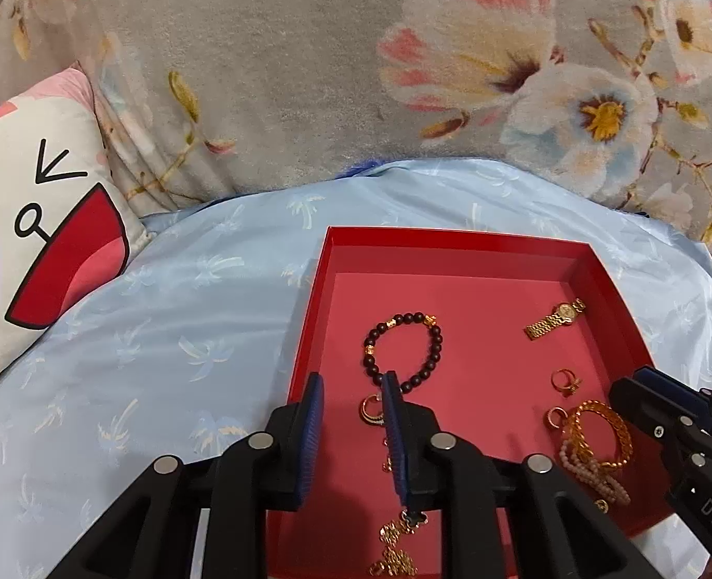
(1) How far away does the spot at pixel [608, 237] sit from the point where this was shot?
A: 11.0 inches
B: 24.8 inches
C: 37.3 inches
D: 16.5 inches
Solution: A
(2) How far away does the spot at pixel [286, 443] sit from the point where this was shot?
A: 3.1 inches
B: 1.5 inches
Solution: A
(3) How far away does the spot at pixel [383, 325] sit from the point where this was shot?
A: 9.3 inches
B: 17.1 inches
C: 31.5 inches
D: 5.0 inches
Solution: A
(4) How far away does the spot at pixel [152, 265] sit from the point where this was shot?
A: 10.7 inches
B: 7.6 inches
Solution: A
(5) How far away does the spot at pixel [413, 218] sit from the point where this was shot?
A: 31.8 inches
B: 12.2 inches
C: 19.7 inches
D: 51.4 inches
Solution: B
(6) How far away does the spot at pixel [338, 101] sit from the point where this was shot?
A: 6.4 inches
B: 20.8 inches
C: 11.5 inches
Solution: C
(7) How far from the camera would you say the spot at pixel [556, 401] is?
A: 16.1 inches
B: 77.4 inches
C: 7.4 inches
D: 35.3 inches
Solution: C
